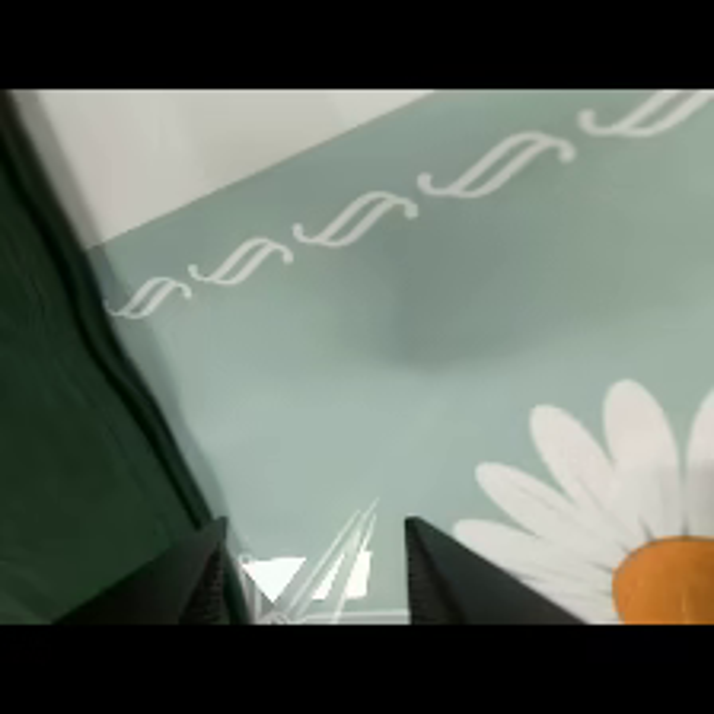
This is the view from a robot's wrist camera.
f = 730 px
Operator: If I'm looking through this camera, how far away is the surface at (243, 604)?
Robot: 10.8 in
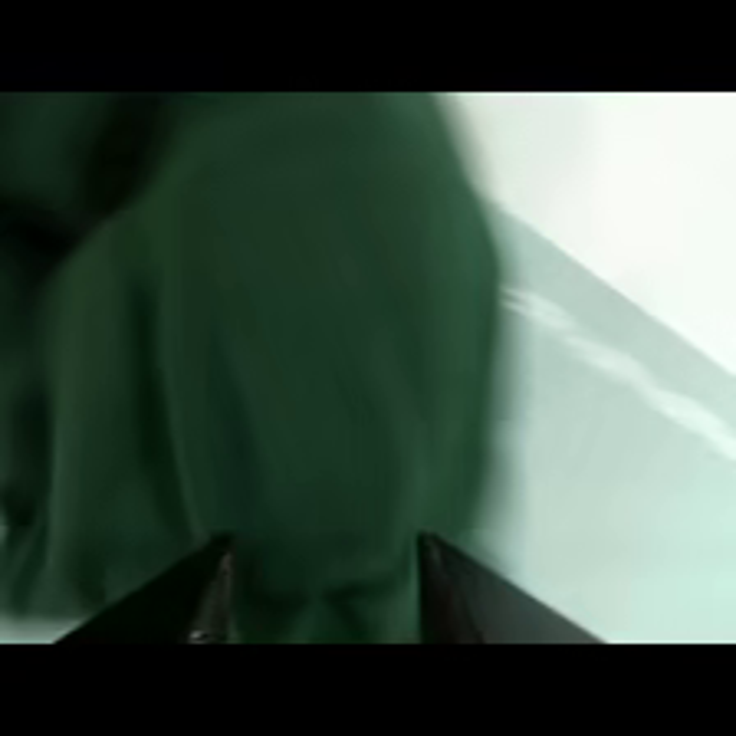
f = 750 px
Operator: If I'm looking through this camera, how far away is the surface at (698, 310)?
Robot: 10.2 in
